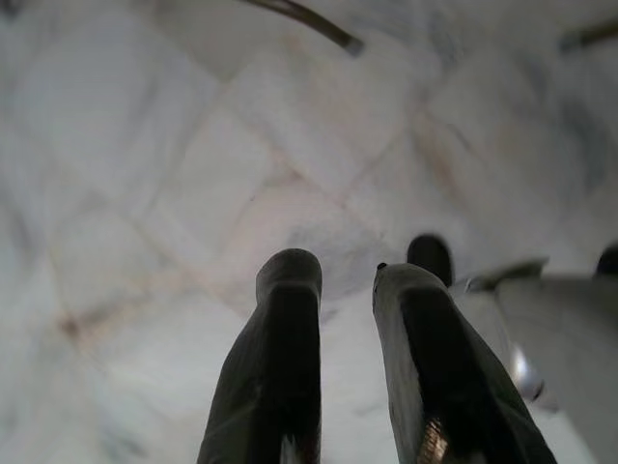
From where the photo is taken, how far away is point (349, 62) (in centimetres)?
63.7

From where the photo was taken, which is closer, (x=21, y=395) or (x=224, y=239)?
(x=224, y=239)

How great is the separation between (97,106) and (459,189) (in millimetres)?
708

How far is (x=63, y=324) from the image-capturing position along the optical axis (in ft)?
2.397

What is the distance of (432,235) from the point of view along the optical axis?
62.6 centimetres

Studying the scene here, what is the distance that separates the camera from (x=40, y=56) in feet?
2.760

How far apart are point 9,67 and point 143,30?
1.096ft

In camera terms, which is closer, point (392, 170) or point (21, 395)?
point (392, 170)

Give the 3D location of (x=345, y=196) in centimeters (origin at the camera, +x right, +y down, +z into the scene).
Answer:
(5.3, -5.5, 64.3)

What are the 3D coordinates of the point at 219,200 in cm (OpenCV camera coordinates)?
(-15.9, -5.1, 67.1)

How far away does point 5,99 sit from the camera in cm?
83.8

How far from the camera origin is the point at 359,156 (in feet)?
2.096

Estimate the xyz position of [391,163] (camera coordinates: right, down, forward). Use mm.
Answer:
(128, -107, 633)

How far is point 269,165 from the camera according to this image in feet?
2.157

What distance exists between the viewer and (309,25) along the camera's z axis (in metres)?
0.556

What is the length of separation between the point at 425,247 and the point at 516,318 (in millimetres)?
392

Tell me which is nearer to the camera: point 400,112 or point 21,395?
point 400,112

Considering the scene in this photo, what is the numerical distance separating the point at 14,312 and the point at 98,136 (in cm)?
37.7

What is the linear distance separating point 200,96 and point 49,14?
474mm

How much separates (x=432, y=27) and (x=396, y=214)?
0.991 feet

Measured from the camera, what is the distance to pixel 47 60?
83.8cm
